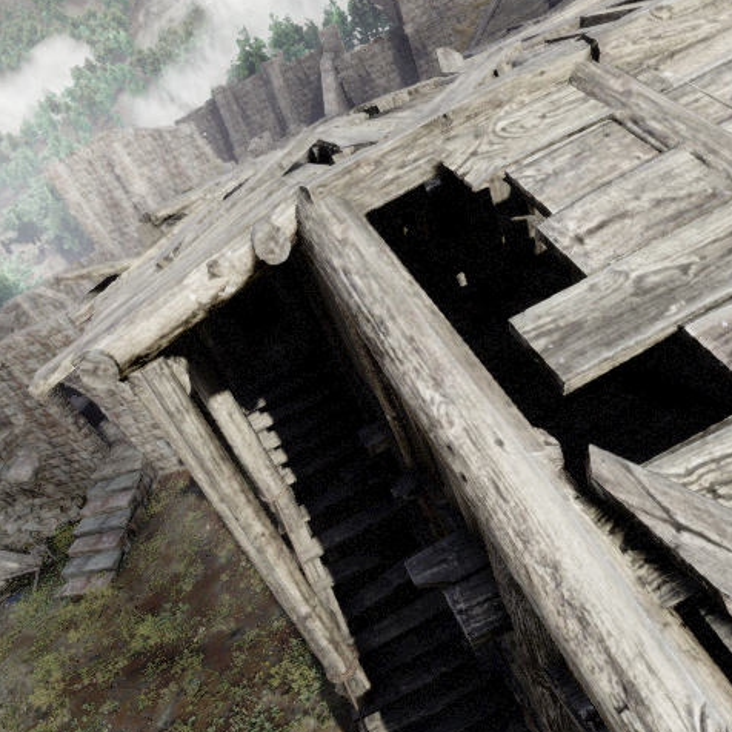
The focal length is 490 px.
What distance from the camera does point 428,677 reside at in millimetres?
7089

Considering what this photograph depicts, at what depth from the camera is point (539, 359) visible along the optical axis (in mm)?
3154

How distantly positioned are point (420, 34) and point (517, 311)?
31.6m

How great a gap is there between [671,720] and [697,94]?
429cm

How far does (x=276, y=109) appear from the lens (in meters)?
39.6

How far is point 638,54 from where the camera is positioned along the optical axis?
169 inches

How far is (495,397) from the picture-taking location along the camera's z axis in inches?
116

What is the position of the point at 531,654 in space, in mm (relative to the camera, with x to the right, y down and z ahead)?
(1159, 2038, 3371)

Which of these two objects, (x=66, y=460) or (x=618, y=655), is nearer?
(x=618, y=655)

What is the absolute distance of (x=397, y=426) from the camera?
5147 mm

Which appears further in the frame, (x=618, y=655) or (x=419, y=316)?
(x=419, y=316)

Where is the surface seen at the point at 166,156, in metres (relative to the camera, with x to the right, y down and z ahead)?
(-13.22, -13.74, 33.13)

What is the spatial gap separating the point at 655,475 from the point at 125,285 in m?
5.84

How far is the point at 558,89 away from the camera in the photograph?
14.1 feet

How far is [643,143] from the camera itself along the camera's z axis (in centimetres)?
385

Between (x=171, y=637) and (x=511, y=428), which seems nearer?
(x=511, y=428)

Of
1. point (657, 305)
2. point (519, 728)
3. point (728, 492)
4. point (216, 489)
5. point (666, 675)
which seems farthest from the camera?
point (519, 728)

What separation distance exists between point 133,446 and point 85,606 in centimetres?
613

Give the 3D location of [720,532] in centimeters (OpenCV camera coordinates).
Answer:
(159, 76, 222)

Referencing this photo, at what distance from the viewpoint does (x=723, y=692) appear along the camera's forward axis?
2.02m

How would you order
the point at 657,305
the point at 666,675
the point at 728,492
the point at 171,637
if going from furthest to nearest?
the point at 171,637, the point at 657,305, the point at 728,492, the point at 666,675

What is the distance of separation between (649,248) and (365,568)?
21.2 feet

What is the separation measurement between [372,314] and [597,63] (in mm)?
2879
